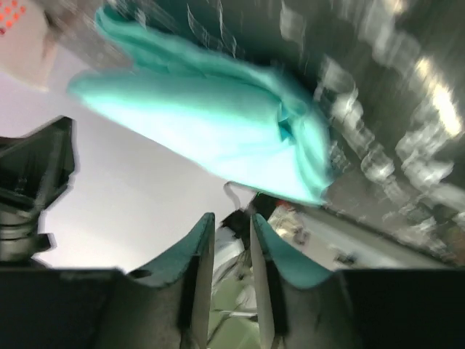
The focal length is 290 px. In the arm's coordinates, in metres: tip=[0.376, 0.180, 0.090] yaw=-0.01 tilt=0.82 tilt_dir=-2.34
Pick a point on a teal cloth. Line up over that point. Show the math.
Teal cloth: at (237, 118)
Spot straight below the gripper: (320, 91)
Offset right in the image ≈ -0.034 m
Offset up in the image ≈ -0.029 m
Image right, in the arm's axes = (cos(yaw), sin(yaw)) = (cos(-0.01), sin(-0.01)) = (1.000, -0.010)
Image up, in the arm's axes = (-sin(yaw), cos(yaw)) = (0.010, 1.000)
Move = offset right * image right + offset up * image up = -0.034 * (1.000, -0.010) + (-0.029) * (0.010, 1.000) = (-0.034, -0.029) m
Goal = tip + move = (0.376, 0.180) + (-0.034, -0.029) = (0.342, 0.151) m
Distance to move = sqrt((-0.034)^2 + (-0.029)^2) = 0.045 m
Lined up already (within 0.02 m)? 0.045 >= 0.02, so no
